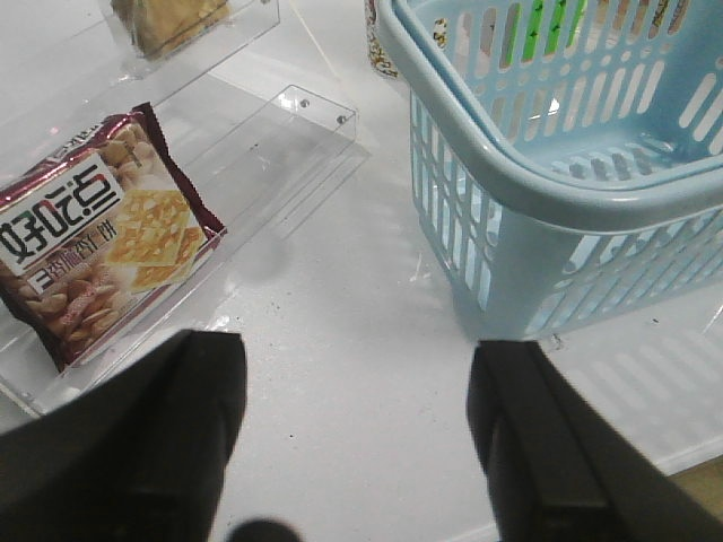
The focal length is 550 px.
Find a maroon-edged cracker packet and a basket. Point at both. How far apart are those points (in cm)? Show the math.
Maroon-edged cracker packet: pixel (106, 225), depth: about 35.6 cm
Basket: pixel (568, 119), depth: about 49.6 cm
Difference across the image: about 36.1 cm
Depth difference = 49.6 - 35.6 = 14.0 cm
Straight-line distance = sqrt(difference across the image^2 + depth difference^2) = sqrt(36.1^2 + 14.0^2) = 38.7 cm
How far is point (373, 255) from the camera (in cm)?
44.9
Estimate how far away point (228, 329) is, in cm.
40.7
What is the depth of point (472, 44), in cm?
40.3
